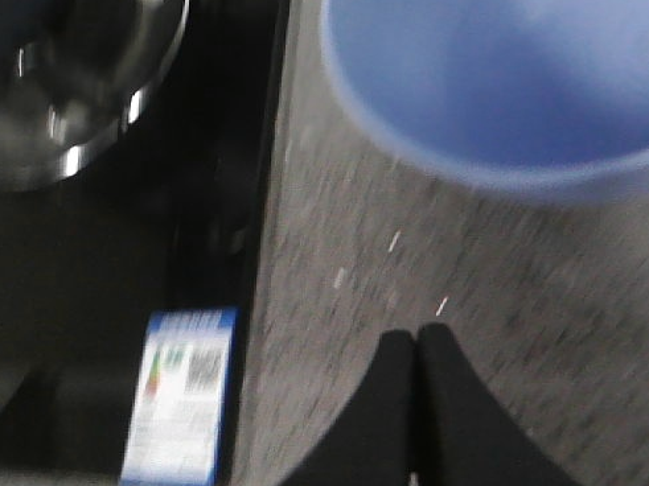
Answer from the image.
Distance of the light blue bowl at pixel (572,42) from the lens? A rough figure will do. Spell it out.
Answer: Twenty-four centimetres.
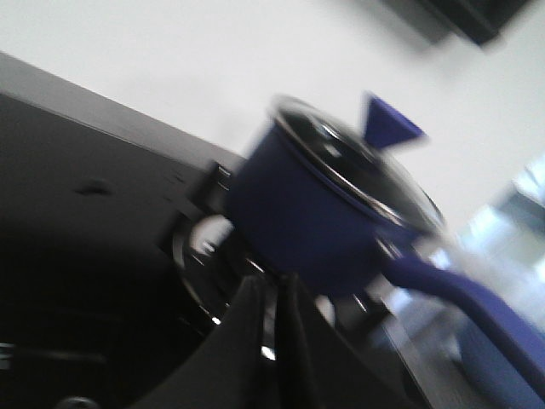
Distance of the pot at pixel (297,212) from the lens? A rough figure will do. Spell it out.
Answer: Twenty-eight centimetres.
